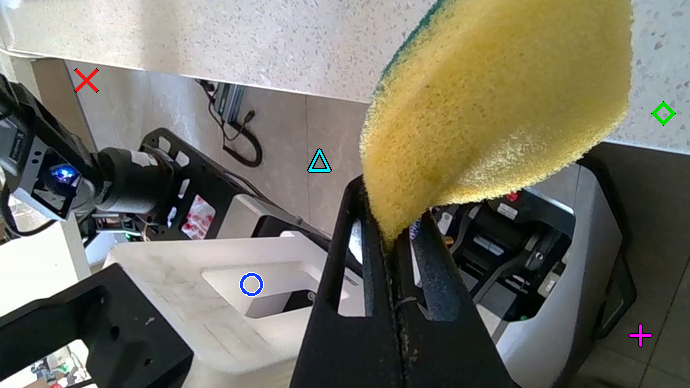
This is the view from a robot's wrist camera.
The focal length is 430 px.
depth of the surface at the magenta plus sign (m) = 1.05
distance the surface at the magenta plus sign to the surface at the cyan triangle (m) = 1.11
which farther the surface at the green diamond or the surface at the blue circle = surface at the blue circle
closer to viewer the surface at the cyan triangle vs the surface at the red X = surface at the cyan triangle
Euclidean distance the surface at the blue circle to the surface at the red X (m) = 3.01
